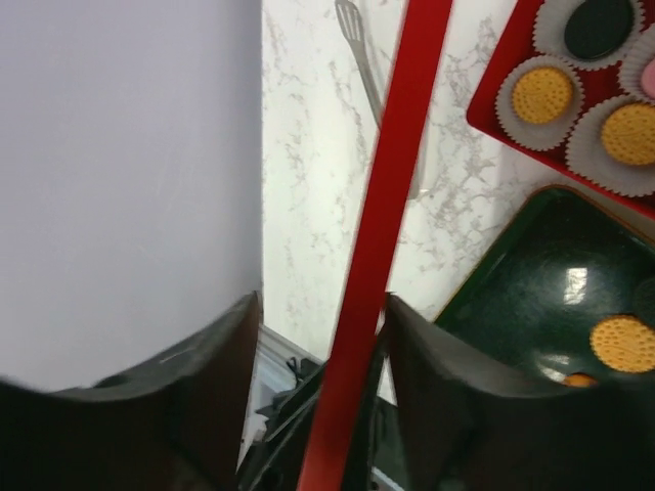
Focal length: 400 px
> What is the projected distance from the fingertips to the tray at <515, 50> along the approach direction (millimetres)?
275 millimetres
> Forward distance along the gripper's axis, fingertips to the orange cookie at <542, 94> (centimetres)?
24.5 centimetres
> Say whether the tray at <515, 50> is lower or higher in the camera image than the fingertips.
Higher
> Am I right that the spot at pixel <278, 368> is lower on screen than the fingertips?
Yes
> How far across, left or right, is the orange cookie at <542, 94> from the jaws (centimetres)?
Right 19.4 centimetres
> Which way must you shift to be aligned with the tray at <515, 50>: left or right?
Right
